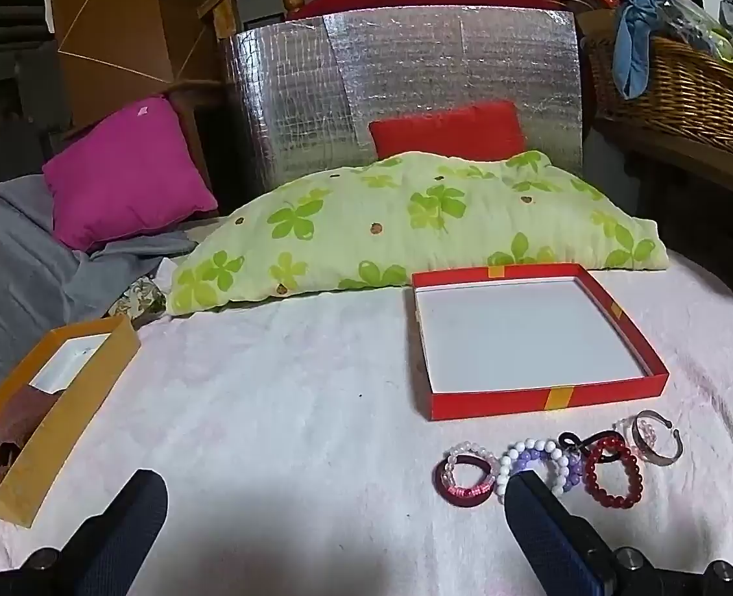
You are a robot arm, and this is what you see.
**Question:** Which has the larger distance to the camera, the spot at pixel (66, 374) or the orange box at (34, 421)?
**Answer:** the spot at pixel (66, 374)

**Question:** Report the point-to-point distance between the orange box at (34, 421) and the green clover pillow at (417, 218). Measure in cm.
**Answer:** 60.7 cm

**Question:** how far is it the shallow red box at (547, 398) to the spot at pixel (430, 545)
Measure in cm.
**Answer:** 17.4 cm

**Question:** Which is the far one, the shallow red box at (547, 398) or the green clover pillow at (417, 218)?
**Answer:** the green clover pillow

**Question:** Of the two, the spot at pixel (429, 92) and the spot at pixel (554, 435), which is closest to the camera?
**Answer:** the spot at pixel (554, 435)

